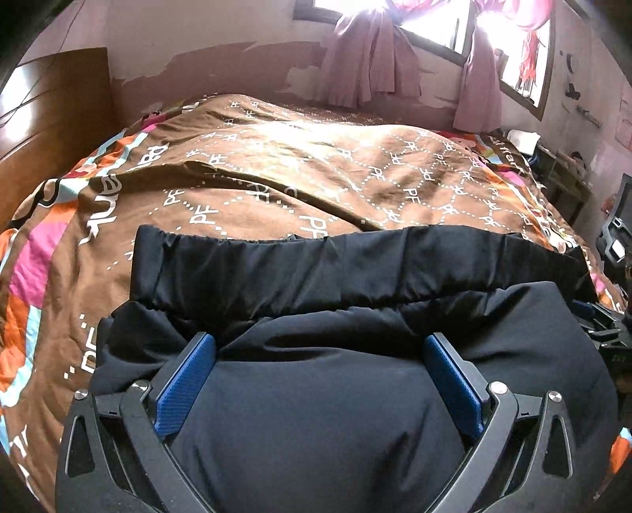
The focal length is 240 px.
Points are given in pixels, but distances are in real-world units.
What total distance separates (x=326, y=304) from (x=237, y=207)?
157 mm

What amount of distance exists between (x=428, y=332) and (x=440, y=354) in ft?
0.075

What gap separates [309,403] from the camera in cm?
9.5

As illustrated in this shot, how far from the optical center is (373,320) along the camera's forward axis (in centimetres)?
11.7

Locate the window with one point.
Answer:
[434,23]

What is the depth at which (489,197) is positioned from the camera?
0.363 metres

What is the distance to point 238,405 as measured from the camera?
0.308ft

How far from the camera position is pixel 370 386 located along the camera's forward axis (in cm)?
10.1

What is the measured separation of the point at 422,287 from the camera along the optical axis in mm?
120

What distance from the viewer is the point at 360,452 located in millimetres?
77

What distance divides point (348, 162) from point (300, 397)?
1.242 feet

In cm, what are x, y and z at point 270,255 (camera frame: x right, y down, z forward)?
(-2.5, -0.6, 13.1)

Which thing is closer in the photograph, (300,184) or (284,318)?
(284,318)

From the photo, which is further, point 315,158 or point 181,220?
point 315,158

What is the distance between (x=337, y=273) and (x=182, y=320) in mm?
91

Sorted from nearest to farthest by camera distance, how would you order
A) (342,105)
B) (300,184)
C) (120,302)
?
1. (120,302)
2. (300,184)
3. (342,105)

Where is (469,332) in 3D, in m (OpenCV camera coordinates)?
(0.091, 0.040, 0.119)

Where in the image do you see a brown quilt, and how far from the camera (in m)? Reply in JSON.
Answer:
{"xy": [276, 166], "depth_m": 0.312}

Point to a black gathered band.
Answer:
(355, 260)

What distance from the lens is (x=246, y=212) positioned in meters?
0.225

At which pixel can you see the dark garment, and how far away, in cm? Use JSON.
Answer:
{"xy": [316, 394], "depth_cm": 9.9}
